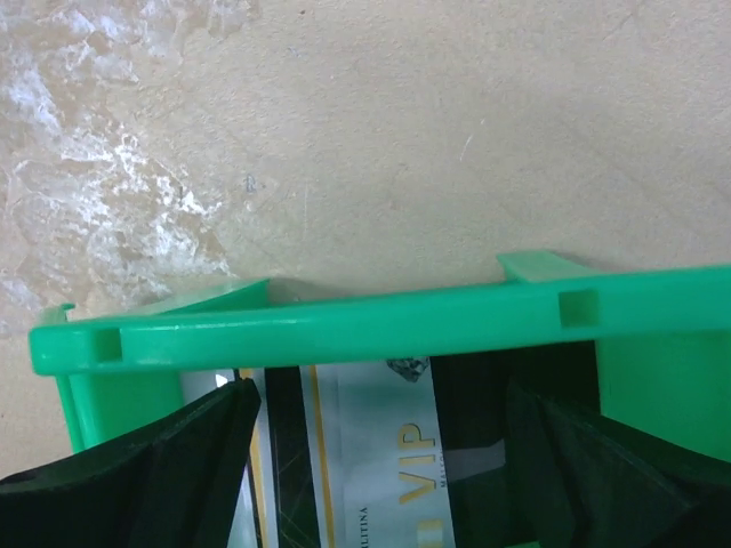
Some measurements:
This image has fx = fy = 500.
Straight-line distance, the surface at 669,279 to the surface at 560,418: 37 millimetres.
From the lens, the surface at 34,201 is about 185 millimetres away.
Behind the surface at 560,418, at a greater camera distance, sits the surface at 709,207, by 49 millimetres.
